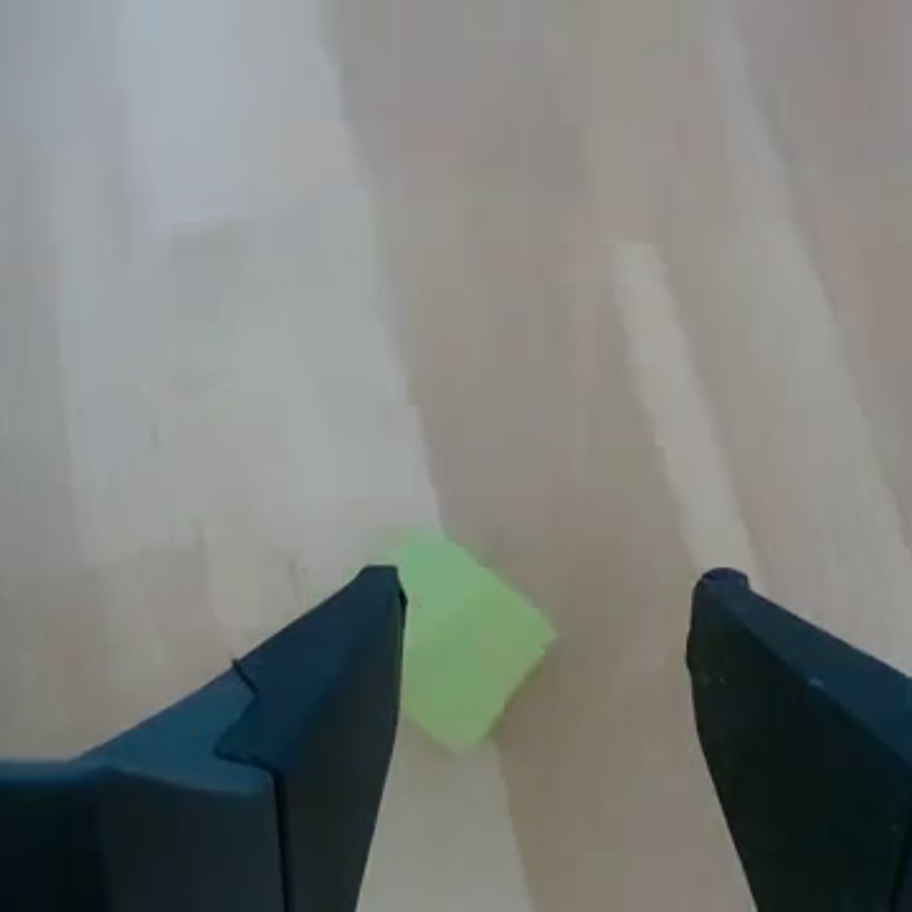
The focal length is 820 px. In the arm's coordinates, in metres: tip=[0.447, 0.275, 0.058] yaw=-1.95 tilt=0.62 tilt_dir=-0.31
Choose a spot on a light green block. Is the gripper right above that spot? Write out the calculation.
Light green block: pixel (477, 642)
Where the gripper would land: (536, 632)
Gap right in the picture ~ -0.011 m
Gap up in the picture ~ -0.001 m
Picture right, in the arm's axes = (cos(yaw), sin(yaw)) = (cos(-1.95), sin(-1.95)) = (-0.370, -0.929)
Picture up, in the arm's axes = (-sin(yaw), cos(yaw)) = (0.929, -0.370)
Move = gap right * picture right + gap up * picture up = -0.011 * (-0.370, -0.929) + (-0.001) * (0.929, -0.370) = (0.003, 0.011) m
Goal = tip + move = (0.447, 0.275) + (0.003, 0.011) = (0.450, 0.286) m
Length of the move = sqrt(0.003**2 + 0.011**2) = 0.011 m
Lined up (within 0.02 m)? 0.011 < 0.02, so yes
